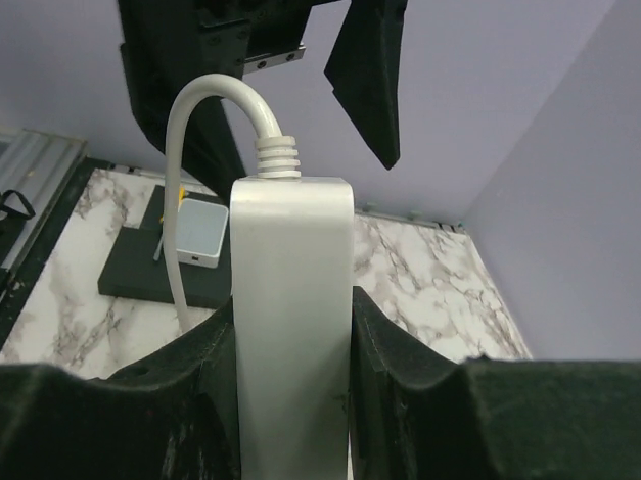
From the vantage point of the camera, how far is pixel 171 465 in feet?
0.209

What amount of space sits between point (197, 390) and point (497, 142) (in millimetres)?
794

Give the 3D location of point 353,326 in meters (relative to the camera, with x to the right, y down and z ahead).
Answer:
(0.009, 0.024, 0.111)

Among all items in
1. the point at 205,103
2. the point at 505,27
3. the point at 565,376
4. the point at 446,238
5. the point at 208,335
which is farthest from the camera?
the point at 446,238

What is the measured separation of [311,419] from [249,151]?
2.113ft

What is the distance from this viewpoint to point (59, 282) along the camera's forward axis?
1.601 feet

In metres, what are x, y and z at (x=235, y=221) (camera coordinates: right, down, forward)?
(-0.022, -0.005, 0.102)

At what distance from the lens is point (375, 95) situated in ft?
0.728

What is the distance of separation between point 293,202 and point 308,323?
33 mm

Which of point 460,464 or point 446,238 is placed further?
point 446,238

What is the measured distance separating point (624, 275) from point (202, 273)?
56.0 cm

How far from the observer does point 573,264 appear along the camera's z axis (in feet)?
1.978

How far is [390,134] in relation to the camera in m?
0.225

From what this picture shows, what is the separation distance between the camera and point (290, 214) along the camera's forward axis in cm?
10.3

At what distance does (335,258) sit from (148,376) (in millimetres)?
53

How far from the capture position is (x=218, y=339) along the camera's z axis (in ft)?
0.304

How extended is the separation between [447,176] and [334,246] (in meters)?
0.745

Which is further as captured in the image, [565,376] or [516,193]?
[516,193]

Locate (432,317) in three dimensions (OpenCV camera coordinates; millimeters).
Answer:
(178, 123, 634)

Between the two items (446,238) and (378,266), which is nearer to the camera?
(378,266)

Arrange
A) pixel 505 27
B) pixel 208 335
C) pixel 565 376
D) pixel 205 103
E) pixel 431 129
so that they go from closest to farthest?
1. pixel 565 376
2. pixel 208 335
3. pixel 205 103
4. pixel 505 27
5. pixel 431 129

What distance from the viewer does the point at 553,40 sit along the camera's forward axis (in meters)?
0.627

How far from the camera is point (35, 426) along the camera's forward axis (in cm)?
3.6
